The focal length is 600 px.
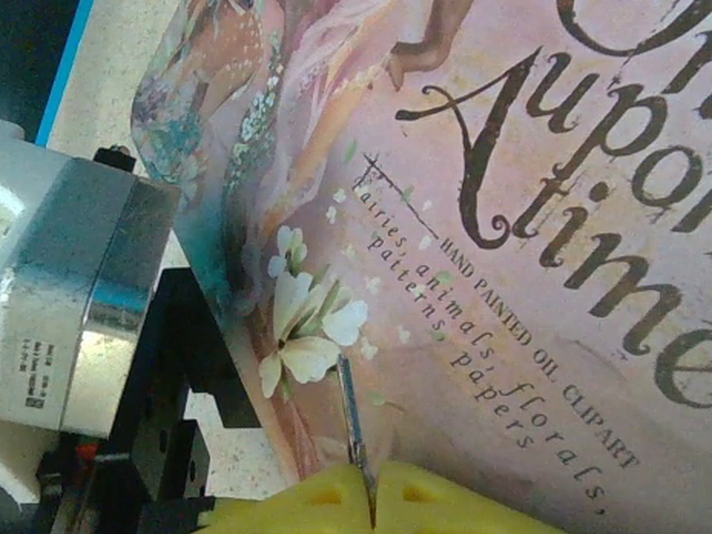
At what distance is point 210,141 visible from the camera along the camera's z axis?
0.163 meters

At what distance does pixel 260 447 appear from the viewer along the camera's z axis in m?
0.264

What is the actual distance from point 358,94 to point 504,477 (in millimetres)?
79

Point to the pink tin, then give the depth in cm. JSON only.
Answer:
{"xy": [594, 175], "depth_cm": 8.5}

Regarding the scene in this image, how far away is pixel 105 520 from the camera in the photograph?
14.5cm

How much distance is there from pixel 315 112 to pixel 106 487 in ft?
0.331

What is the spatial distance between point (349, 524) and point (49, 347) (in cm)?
6.5

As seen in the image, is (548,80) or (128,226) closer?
(548,80)

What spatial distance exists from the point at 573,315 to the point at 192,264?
10.6 centimetres

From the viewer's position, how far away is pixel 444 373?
98mm

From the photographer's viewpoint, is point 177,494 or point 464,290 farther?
point 177,494

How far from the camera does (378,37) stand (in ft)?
0.402

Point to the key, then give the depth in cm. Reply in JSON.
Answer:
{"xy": [350, 412], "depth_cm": 11.1}

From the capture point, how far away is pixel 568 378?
0.269ft

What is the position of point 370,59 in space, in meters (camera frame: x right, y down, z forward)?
(0.003, -0.043, 0.123)

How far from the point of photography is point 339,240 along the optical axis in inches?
4.79

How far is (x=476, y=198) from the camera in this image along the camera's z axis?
99 millimetres

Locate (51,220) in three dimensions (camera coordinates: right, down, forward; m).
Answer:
(-0.055, -0.008, 0.109)

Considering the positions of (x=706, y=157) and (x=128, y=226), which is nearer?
(x=706, y=157)
